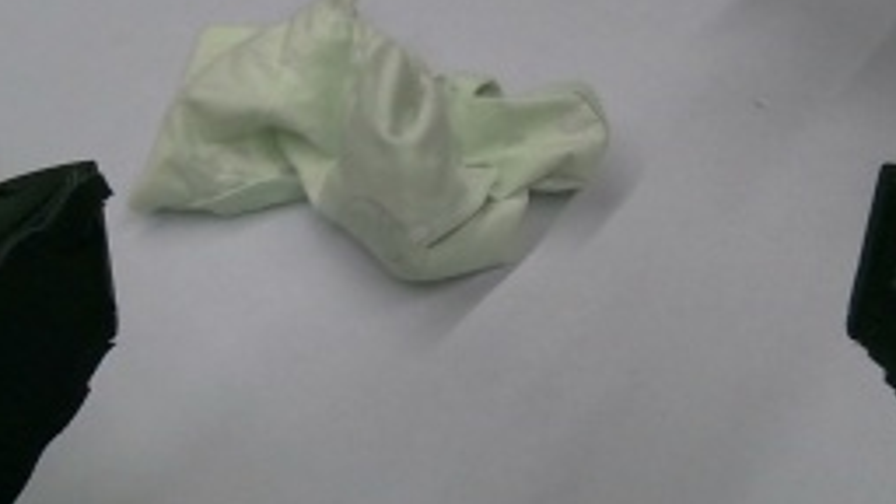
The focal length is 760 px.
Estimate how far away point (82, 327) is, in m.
0.08
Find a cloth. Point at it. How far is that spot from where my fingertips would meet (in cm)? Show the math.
Where the fingertips would meet: at (488, 225), depth: about 11.4 cm
Cloth: at (313, 113), depth: about 26.6 cm
Forward = object depth - fingertip depth = 26.6 - 11.4 = 15.2 cm
Right of the fingertips: about -4.8 cm
Down from the fingertips: about -2.9 cm
Total distance = sqrt(forward^2 + right^2 + down^2) = sqrt(15.2^2 + (-4.8)^2 + (-2.9)^2) = 16.2 cm
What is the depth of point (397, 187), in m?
0.23
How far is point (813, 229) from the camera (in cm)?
25.6
